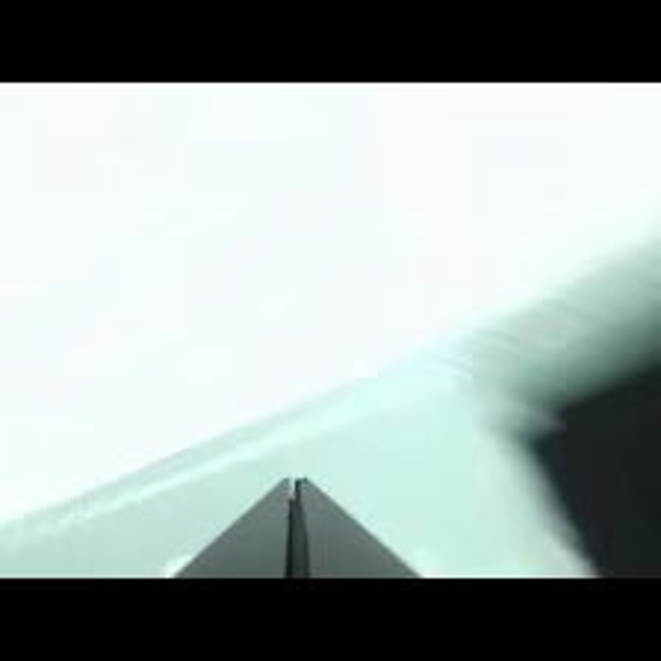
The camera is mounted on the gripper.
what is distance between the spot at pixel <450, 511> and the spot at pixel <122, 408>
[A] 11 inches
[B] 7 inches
A
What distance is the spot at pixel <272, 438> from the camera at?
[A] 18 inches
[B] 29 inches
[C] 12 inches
A
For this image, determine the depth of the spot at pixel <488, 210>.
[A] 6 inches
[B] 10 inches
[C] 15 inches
C
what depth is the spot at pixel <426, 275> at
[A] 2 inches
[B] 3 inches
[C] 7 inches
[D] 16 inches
D
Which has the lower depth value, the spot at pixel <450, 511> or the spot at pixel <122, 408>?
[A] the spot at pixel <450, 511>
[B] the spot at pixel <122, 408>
A
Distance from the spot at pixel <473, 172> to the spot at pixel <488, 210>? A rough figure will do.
1 inch.
